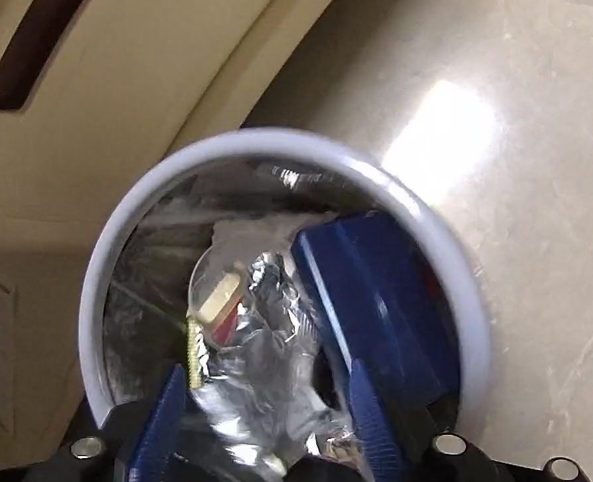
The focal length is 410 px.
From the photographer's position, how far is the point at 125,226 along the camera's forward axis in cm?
23.9

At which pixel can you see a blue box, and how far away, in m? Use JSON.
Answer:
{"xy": [380, 301], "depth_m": 0.181}

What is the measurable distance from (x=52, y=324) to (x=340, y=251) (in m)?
0.49

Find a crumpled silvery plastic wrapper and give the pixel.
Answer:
(260,367)

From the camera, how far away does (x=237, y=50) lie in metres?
0.38

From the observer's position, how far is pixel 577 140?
34.7 centimetres

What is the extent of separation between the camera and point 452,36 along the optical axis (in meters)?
0.40

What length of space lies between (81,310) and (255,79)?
0.964 ft

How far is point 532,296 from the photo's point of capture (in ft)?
1.18

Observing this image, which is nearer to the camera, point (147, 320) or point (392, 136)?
point (147, 320)

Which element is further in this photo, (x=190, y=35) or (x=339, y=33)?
(x=339, y=33)

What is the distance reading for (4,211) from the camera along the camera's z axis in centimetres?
27.1

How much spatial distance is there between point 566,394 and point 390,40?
0.43m

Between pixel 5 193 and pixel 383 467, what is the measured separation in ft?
1.06

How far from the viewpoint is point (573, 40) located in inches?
13.61

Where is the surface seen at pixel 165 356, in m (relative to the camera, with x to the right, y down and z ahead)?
(-0.096, 0.084, 0.280)

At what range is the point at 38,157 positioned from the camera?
27.3 centimetres

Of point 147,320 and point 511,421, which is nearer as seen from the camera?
point 147,320

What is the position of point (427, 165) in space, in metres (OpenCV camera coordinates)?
(0.137, -0.080, 0.408)
